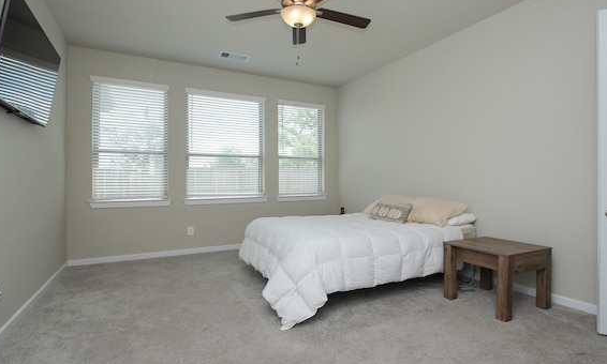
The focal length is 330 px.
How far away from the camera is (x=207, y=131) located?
16.4 feet

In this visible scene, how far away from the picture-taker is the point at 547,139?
2.89 meters

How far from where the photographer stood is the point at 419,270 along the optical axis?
120 inches

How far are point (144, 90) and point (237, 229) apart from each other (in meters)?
2.38

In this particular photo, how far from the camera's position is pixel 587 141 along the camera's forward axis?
8.65 feet

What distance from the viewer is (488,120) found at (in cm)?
339

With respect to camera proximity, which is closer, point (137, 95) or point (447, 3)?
point (447, 3)

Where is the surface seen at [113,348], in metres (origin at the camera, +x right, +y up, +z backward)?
(-1.22, -1.07, -2.18)

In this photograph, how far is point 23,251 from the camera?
269cm

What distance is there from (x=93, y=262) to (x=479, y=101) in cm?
500

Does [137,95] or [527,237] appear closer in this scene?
[527,237]

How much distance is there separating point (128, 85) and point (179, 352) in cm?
369

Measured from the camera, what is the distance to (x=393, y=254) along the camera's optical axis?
2937 mm

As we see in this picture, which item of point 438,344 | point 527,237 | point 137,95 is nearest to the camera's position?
point 438,344

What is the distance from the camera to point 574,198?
2721mm

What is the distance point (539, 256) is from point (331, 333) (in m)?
1.82

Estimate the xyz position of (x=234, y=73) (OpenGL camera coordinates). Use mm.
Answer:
(-1064, 1683, -5137)

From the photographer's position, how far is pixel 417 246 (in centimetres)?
306

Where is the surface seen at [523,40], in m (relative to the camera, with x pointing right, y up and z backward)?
(2.09, 1.35, -3.06)

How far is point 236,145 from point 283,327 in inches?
132

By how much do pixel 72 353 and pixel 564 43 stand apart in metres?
4.36

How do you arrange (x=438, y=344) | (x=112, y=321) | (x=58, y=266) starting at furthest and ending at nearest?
(x=58, y=266) > (x=112, y=321) > (x=438, y=344)

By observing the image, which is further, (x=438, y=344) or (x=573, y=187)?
(x=573, y=187)
